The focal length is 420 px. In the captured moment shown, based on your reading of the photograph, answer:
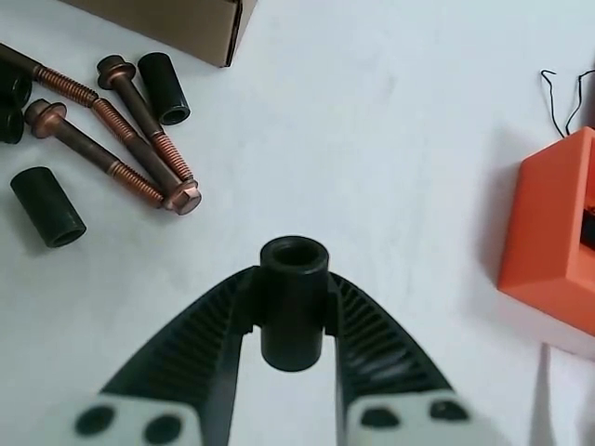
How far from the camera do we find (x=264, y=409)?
201 mm

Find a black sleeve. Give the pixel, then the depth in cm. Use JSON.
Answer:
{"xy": [293, 311], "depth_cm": 12.2}

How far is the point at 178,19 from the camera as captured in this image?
0.221 meters

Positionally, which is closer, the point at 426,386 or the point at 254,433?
the point at 426,386

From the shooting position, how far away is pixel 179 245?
0.211 metres

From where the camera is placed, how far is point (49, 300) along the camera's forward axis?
0.188 m

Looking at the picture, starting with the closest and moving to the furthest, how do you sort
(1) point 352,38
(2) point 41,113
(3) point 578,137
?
1. (2) point 41,113
2. (3) point 578,137
3. (1) point 352,38

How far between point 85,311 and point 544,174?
26.9 cm

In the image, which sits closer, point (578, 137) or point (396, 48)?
point (578, 137)

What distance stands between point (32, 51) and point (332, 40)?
17.3cm

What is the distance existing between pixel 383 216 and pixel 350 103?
76 mm

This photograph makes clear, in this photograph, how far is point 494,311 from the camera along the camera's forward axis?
0.254 metres

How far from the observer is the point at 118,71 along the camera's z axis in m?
0.214

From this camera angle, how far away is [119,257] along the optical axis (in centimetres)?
20.1

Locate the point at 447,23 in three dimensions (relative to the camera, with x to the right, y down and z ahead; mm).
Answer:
(105, -148, 311)

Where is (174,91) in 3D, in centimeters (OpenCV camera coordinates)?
(-6.8, -6.8, 21.8)

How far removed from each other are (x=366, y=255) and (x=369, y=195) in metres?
0.037

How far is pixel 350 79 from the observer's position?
0.272 m
